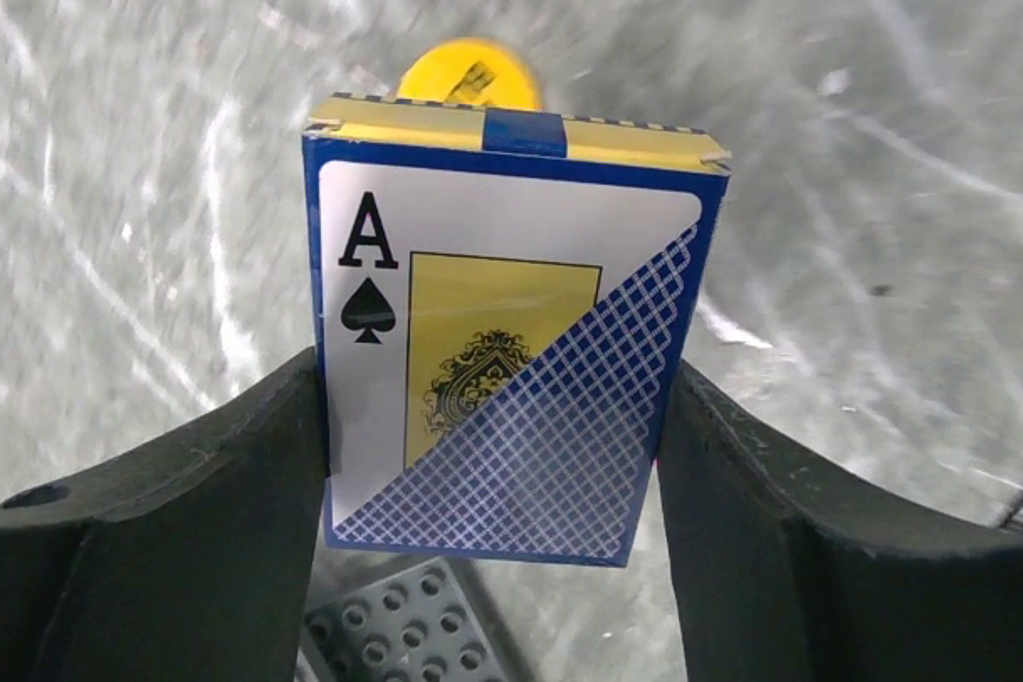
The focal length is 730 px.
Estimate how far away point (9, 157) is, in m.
0.28
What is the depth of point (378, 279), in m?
0.12
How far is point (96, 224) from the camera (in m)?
0.28
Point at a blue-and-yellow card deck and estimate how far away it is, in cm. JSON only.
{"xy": [511, 224], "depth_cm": 11.1}
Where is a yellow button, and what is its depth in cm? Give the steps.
Location: (467, 73)
Endpoints: (411, 65), (533, 77)
Size in the image = sqrt((533 - 411)^2 + (77 - 65)^2) = 123 px
Physical size ≈ 4.3 cm
Depth = focal length * physical size / size in the image = 730 * 4.3 / 123 = 25.5 cm
